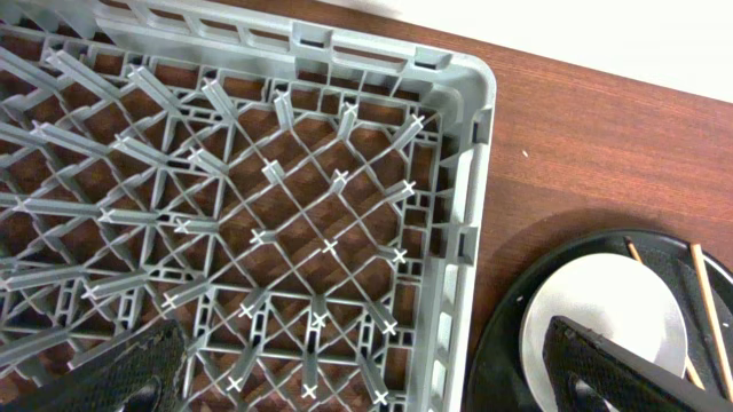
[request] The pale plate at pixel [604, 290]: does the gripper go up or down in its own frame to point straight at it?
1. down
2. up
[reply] 1
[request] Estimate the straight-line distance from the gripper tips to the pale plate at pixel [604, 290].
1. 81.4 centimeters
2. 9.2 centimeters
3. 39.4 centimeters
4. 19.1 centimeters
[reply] 3
